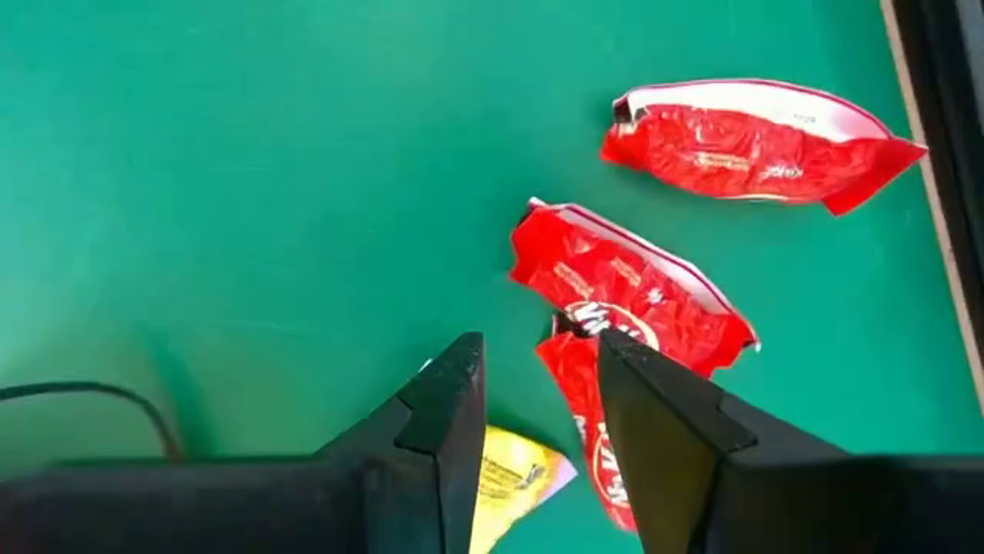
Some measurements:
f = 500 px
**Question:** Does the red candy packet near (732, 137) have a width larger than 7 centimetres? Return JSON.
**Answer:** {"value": false}

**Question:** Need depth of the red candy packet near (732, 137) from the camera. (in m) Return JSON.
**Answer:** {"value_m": 0.149}

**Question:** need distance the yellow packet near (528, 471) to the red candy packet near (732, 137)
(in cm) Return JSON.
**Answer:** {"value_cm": 12.7}

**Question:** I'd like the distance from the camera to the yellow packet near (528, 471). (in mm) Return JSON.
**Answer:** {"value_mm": 174}

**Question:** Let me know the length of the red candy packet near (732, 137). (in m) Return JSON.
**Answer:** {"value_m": 0.086}

